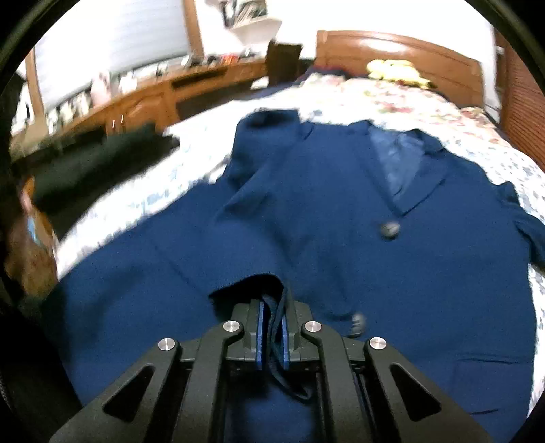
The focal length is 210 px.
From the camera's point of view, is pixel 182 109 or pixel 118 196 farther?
pixel 182 109

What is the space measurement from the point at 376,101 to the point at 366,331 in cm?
93.1

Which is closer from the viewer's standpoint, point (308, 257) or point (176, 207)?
point (308, 257)

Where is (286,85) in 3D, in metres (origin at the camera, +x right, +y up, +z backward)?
(0.096, 0.918, -1.104)

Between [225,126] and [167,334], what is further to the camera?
[225,126]

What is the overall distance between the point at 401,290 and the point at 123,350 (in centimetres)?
20.4

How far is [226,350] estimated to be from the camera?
0.224 ft

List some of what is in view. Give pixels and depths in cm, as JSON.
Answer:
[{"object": "grey jacket button", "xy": [390, 230], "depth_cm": 16.7}]

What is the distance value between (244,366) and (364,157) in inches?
10.44

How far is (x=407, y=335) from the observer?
110mm

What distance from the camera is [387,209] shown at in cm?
18.9

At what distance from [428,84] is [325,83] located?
29.34 inches

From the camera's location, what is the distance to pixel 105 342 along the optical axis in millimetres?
109

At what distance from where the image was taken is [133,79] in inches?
37.35

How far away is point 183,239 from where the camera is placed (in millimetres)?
176

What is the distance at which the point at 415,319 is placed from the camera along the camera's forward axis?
0.117 meters

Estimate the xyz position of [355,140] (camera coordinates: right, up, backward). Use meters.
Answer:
(0.124, 0.138, -0.281)

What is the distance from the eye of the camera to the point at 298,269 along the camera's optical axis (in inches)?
5.70
